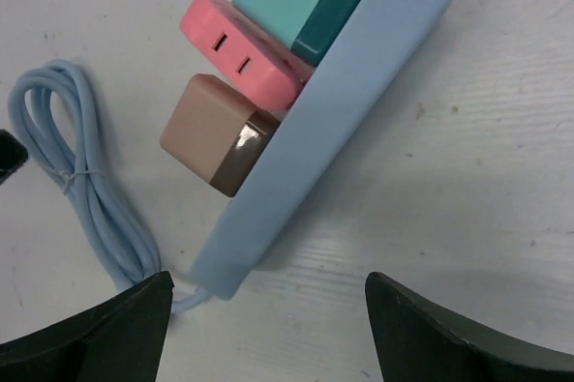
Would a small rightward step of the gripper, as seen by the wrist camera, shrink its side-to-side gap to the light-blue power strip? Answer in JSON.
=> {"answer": "yes"}
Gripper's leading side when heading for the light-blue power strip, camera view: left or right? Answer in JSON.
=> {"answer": "right"}
